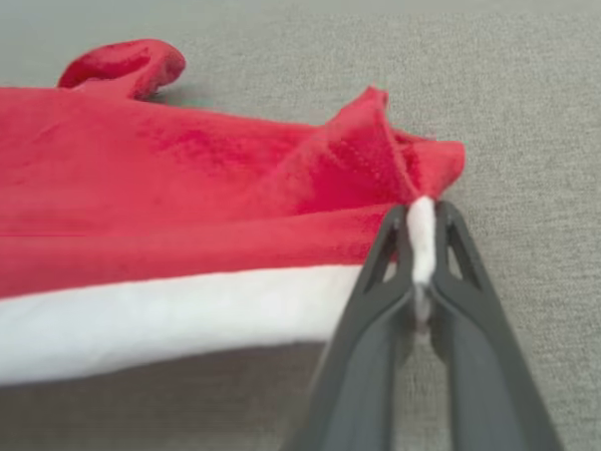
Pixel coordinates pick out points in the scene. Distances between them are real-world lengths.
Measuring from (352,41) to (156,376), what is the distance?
0.206 meters

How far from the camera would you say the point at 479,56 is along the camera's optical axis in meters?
0.244

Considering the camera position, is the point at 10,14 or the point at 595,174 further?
the point at 10,14

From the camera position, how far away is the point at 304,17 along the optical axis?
32.9 cm

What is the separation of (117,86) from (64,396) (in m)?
0.142

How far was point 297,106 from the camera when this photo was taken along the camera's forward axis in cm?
25.0

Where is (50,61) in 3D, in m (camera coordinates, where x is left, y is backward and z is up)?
(0.165, -0.356, 0.111)

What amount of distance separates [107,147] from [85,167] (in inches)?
0.45

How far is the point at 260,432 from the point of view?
155mm

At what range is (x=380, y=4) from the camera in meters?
0.317

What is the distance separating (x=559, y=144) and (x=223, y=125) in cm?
14.1

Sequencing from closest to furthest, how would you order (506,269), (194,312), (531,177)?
(194,312)
(506,269)
(531,177)

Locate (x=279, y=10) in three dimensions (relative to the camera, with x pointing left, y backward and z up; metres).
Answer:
(0.015, -0.347, 0.153)

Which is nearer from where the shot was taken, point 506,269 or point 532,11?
point 506,269

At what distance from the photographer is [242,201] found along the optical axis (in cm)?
19.2

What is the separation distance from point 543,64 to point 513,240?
0.385 feet

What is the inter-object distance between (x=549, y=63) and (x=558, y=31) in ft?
0.115

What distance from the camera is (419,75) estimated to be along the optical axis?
0.803 feet

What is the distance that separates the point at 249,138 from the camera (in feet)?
0.681

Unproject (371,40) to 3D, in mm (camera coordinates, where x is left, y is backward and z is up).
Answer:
(-41, -283, 110)

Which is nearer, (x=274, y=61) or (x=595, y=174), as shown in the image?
(x=595, y=174)

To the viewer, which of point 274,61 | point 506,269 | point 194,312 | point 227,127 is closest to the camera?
point 194,312

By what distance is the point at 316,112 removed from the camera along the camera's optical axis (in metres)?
0.244
